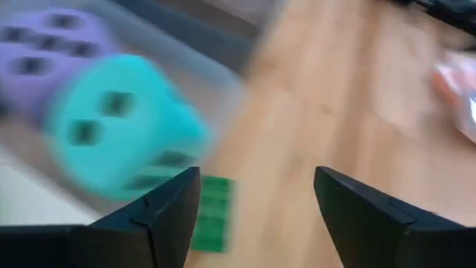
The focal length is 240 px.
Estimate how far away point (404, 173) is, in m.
0.292
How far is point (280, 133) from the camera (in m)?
0.279
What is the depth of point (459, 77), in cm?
36.6
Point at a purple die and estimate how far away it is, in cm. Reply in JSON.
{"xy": [41, 51], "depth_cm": 16.6}
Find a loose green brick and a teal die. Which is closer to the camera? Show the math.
Loose green brick: at (210, 216), depth ≈ 20.6 cm
Teal die: at (119, 134), depth ≈ 14.4 cm
Comparison: 14.4 < 20.6
Closer to the camera: teal die
